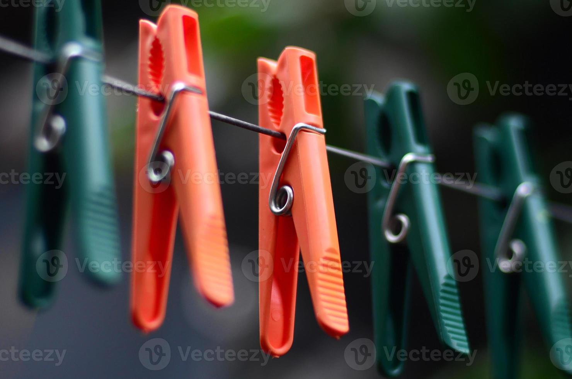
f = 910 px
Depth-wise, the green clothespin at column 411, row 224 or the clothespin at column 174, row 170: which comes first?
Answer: clothespin
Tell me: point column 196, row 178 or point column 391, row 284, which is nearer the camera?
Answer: point column 196, row 178
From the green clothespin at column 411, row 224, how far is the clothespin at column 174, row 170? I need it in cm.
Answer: 7.1
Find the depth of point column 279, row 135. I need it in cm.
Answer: 22.2
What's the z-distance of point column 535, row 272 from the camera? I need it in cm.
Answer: 26.3
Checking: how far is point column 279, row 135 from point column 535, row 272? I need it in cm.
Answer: 9.2
